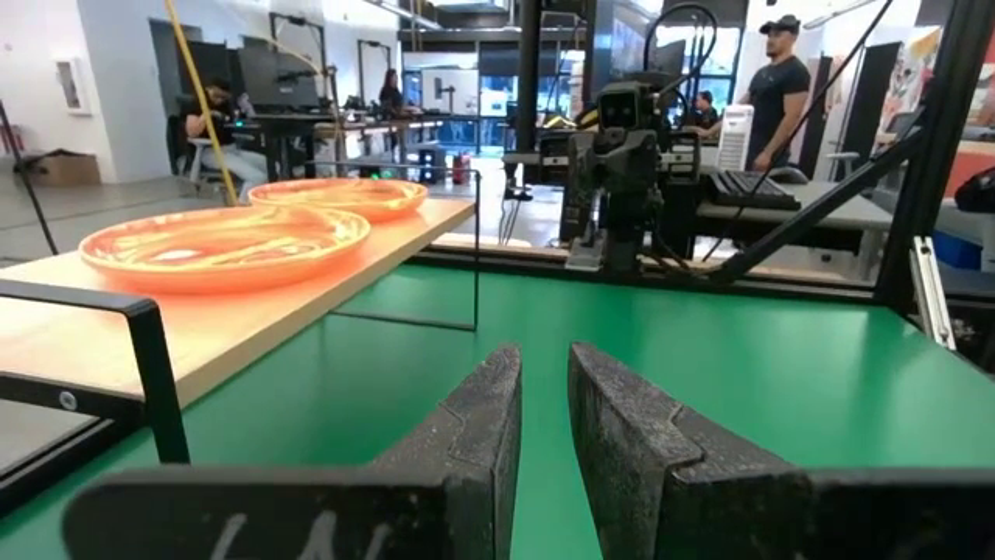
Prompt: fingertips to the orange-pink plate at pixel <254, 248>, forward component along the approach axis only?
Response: Around 22.7cm.

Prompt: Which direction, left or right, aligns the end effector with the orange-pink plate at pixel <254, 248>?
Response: Left.

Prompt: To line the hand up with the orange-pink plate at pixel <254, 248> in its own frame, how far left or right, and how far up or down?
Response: 17.7cm left, 3.6cm down.

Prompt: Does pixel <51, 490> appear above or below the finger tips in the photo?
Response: Below.

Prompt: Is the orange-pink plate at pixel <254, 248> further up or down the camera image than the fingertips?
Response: Up.

